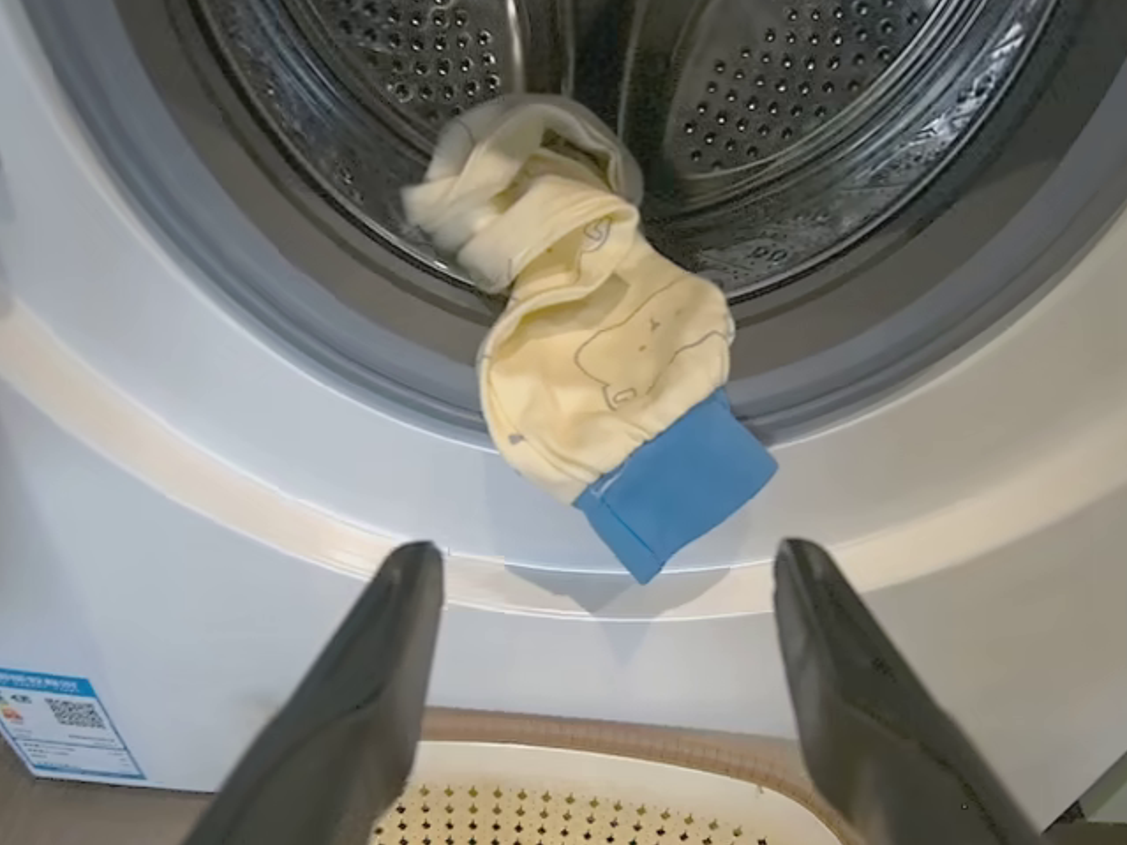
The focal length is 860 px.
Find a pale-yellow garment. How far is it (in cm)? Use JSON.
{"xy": [593, 350], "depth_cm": 31.5}
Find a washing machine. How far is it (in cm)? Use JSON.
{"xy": [194, 561], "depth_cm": 36.5}
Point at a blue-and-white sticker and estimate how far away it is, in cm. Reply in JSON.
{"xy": [53, 722], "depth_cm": 46.8}
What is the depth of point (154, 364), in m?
0.319
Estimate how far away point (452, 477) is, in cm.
35.2
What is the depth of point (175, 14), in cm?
27.0
